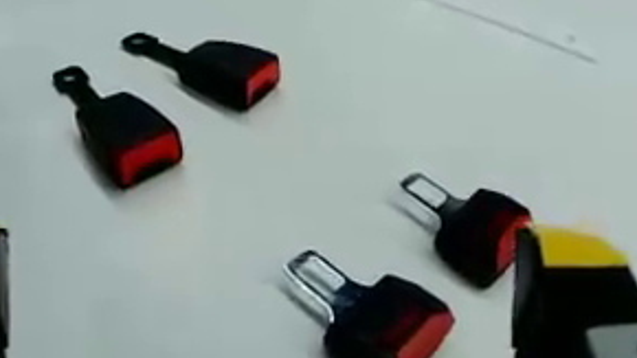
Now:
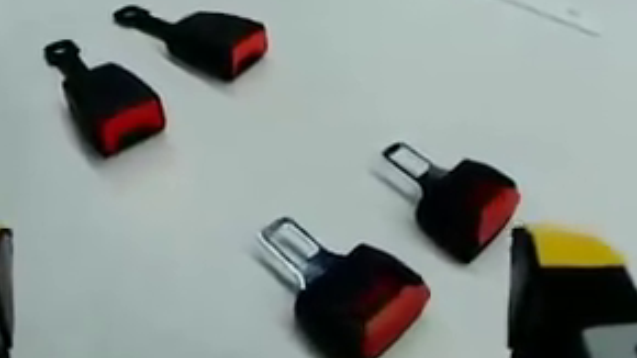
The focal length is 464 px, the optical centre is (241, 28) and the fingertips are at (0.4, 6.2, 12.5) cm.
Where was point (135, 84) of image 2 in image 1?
[151, 115]
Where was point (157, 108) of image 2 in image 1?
[174, 140]
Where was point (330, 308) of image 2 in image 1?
[358, 338]
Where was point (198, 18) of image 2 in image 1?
[210, 47]
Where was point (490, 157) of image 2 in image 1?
[501, 184]
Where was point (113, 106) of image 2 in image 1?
[130, 138]
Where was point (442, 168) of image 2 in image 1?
[459, 198]
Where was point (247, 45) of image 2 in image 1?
[260, 75]
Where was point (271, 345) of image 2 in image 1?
out of view
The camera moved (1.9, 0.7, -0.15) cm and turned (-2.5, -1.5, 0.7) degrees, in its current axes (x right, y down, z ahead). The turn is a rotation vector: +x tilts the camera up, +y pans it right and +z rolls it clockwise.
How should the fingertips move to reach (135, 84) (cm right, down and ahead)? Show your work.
Same point in image 1: (151, 115)
Lens distortion: small
Corrected for the turn = (151, 115) rotated by (2.5, 1.5, -0.7) degrees = (165, 95)
Parallax in x = 165 - 135 = 30 px
Pixels from centre = 165 - 241 = -76 px
Depth = (focal length * move right - pixels from centre * move ahead) / parallax = (464 * 1.9 - (-76) * (-0.15)) / 30 = (881.6 - 11.4) / 30 = 870.2 / 30 = 29.0 cm
Right of the camera ~ -6.8 cm
Down from the camera ~ 3.6 cm
Offset = (right, down, depth) - fingertips = (-6.8, 3.6, 29.0) - (0.4, 6.2, 12.5) = (-7.2, -2.6, 16.5) cm
Between the fingers? no
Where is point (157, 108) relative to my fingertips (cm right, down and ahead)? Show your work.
Same point in image 1: (174, 140)
Lens distortion: small
Corrected for the turn = (174, 140) rotated by (2.5, 1.5, -0.7) degrees = (188, 119)
Parallax in x = 188 - 157 = 31 px
Pixels from centre = 188 - 241 = -53 px
Depth = (focal length * move right - pixels from centre * move ahead) / parallax = (464 * 1.9 - (-53) * (-0.15)) / 31 = (881.6 - 7.95) / 31 = 873.65 / 31 = 28.2 cm
Right of the camera ~ -5.2 cm
Down from the camera ~ 5.0 cm
Offset = (right, down, depth) - fingertips = (-5.2, 5.0, 28.2) - (0.4, 6.2, 12.5) = (-5.6, -1.2, 15.7) cm
Between the fingers? no
